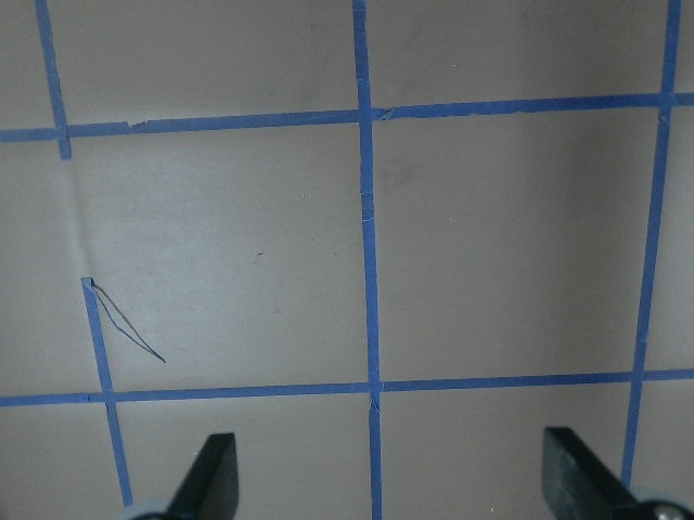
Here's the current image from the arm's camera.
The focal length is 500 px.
point (x=530, y=86) distance from lens - 397 millimeters
distance point (x=100, y=276) to point (x=258, y=285) - 138 millimeters
camera range to point (x=485, y=232) - 427 millimeters
point (x=372, y=216) z distance from camera - 425 millimeters
measured depth of point (x=258, y=285) - 441 millimeters
